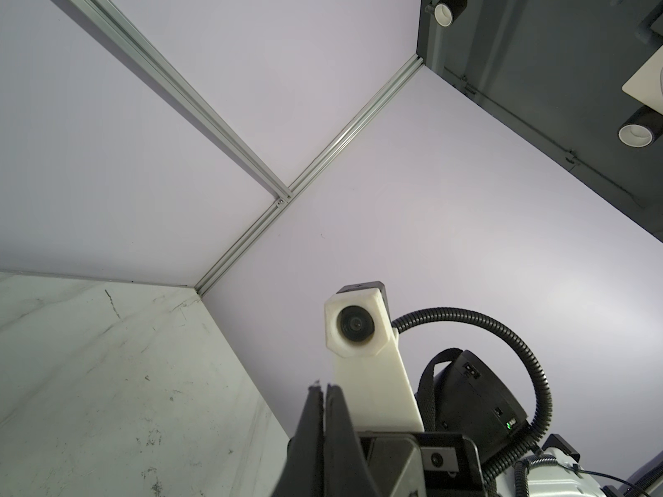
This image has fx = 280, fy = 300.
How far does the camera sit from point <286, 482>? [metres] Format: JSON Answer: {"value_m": 0.060}
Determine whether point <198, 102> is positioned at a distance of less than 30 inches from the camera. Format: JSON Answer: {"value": true}
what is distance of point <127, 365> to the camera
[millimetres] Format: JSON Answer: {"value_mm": 486}
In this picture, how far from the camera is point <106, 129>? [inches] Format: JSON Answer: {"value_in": 16.2}
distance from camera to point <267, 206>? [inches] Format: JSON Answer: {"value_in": 33.5}
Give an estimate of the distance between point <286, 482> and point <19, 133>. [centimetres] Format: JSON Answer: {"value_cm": 51.7}
